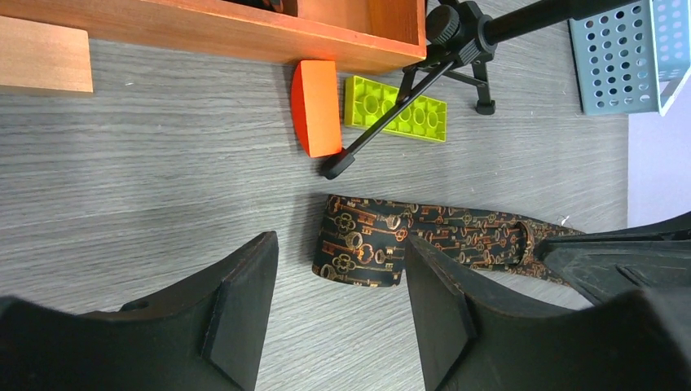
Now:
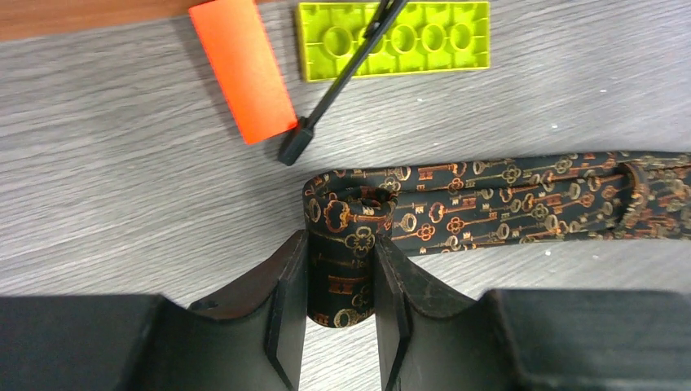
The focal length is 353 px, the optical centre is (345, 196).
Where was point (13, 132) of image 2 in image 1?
[147, 112]
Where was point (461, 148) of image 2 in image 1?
[423, 193]
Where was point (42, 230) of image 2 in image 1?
[141, 194]
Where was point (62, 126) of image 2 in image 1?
[182, 116]
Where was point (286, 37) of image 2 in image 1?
[335, 95]
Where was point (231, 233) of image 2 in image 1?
[277, 226]
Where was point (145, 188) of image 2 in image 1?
[226, 177]
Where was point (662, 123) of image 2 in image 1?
[524, 201]
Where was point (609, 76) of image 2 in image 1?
[498, 165]
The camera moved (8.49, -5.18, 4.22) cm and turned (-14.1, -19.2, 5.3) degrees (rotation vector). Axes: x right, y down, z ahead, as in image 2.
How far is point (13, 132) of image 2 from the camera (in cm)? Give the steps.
Match in image 1: (147, 112)
Lens distortion: small
Corrected for the turn = (147, 112) rotated by (14.1, 19.2, -5.3) degrees = (263, 43)
Shift in x = 263 - 13 = 250 px
Pixels from centre = 263 - 345 = -82 px
Depth = (focal length * move right - pixels from centre * move ahead) / shift = (353 * 8.49 - (-82) * 4.22) / 250 = (2996.97 - (-346.04)) / 250 = 3343.01 / 250 = 13.4 cm
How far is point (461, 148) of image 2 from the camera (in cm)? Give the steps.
Match in image 1: (423, 193)
Lens distortion: small
Corrected for the turn = (423, 193) rotated by (14.1, 19.2, -5.3) degrees = (564, 81)
Shift in x = 564 - 461 = 103 px
Pixels from centre = 564 - 345 = 219 px
Depth = (focal length * move right - pixels from centre * move ahead) / shift = (353 * 8.49 - 219 * 4.22) / 103 = (2996.97 - 924.18) / 103 = 2072.79 / 103 = 20.1 cm
